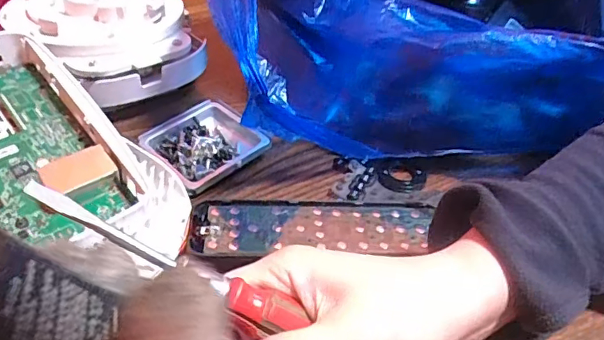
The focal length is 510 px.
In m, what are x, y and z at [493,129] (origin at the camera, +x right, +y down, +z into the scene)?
(0.131, -0.028, 0.345)

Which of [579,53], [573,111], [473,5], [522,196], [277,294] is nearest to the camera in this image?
[277,294]

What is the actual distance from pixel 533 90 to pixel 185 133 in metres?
0.236

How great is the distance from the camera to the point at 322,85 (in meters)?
0.374

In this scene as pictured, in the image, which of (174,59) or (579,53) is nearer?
(579,53)

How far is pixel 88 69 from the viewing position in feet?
1.160

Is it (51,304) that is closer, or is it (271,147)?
(51,304)

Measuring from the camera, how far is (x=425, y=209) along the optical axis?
0.310m

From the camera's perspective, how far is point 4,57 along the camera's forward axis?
13.51 inches

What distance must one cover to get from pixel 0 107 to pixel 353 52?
235 mm

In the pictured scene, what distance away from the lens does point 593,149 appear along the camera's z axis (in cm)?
26.3

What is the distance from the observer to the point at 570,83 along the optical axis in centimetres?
31.2

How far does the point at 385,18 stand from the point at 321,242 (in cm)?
15.3

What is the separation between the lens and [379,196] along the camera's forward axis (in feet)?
1.106

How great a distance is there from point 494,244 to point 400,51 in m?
0.155

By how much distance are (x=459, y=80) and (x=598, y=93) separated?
85mm

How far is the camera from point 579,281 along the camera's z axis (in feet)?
0.713

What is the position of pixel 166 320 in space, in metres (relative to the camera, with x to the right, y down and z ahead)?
(-0.029, 0.032, 0.108)

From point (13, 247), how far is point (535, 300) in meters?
0.191

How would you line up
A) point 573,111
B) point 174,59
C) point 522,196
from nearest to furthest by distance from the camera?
point 522,196
point 573,111
point 174,59

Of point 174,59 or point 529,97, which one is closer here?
point 529,97

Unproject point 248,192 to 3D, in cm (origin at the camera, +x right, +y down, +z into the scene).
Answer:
(-3.5, 1.5, 33.2)

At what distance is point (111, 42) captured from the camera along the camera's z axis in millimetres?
366
